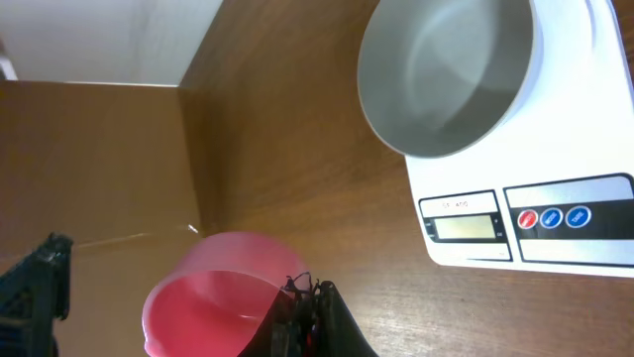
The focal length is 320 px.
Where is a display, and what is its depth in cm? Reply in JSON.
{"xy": [472, 227], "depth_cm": 25.7}
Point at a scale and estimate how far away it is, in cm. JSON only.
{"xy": [525, 199], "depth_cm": 22.1}
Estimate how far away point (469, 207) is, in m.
0.25
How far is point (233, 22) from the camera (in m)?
0.61
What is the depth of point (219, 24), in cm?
66.4
